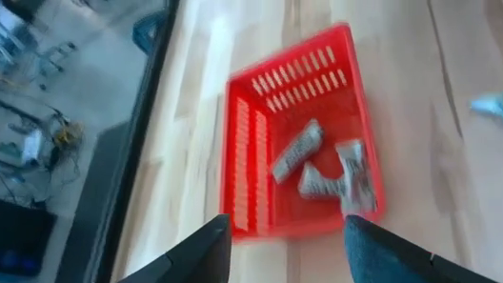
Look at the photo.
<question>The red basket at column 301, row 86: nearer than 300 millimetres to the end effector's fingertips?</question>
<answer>Yes</answer>
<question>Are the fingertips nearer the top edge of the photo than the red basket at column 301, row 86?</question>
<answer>No</answer>
